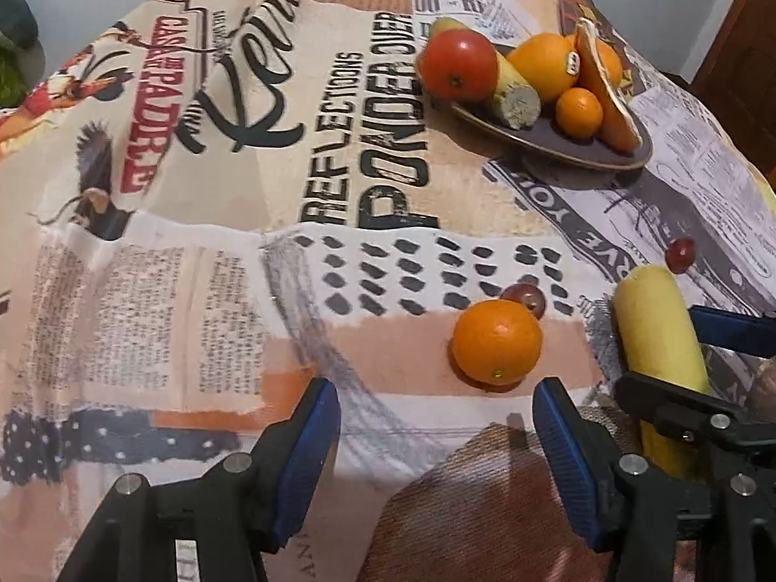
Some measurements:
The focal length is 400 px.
Input: Wider than 10 mm? I mean the loose orange. (yes/no)
Output: yes
Input: How far does the loose orange lie from the point of view of this shot (mm)? Leave out the unit.
Output: 137
